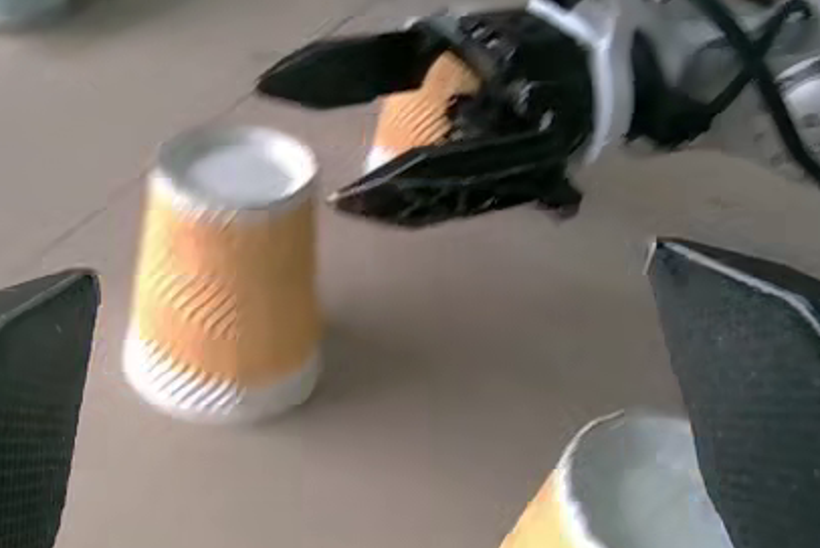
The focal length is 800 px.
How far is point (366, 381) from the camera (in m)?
0.293
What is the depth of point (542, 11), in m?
0.281
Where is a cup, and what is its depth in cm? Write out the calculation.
Location: (223, 342)
Edges: (222, 128), (222, 421)
Span in the image = 421 - 128 = 293 px
True span ≈ 9.8 cm
Distance from the camera = focal length * true span / span in the image = 800 * 9.8 / 293 = 26.8 cm
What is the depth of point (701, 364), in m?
0.088
